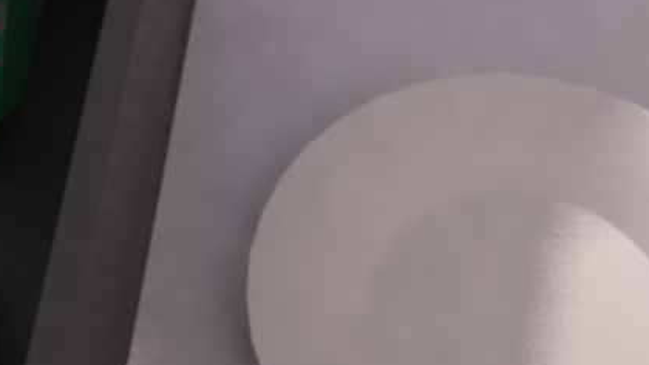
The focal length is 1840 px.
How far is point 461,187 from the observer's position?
2.129 ft

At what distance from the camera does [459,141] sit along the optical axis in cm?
65.2

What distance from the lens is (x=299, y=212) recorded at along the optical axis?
62.3 cm

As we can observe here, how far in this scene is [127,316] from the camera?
1.873 ft

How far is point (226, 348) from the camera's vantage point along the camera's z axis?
0.609 meters

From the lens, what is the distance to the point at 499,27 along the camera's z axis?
699 millimetres

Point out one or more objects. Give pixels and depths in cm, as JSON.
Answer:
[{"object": "plate", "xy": [529, 302], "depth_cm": 62.6}]

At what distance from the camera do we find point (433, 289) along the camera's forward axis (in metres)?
0.625
